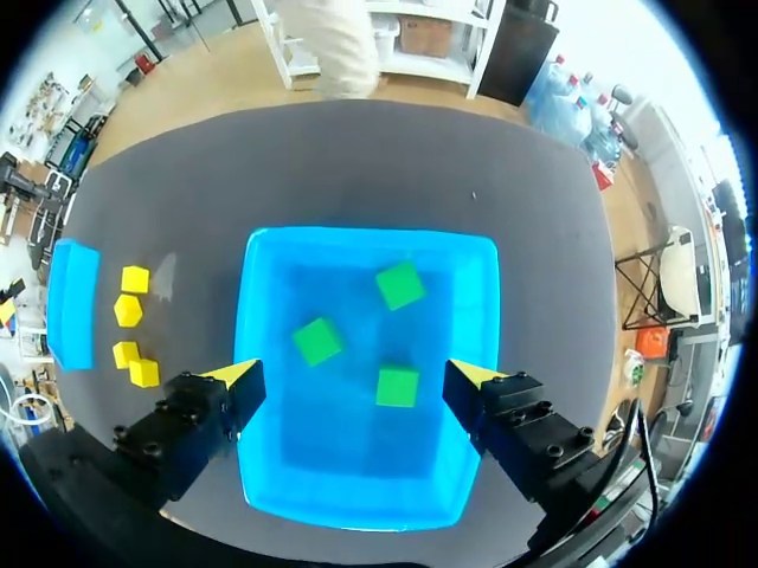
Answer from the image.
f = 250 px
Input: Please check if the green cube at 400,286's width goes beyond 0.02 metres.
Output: yes
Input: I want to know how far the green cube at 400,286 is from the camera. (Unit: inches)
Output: Somewhere near 7.2 inches.
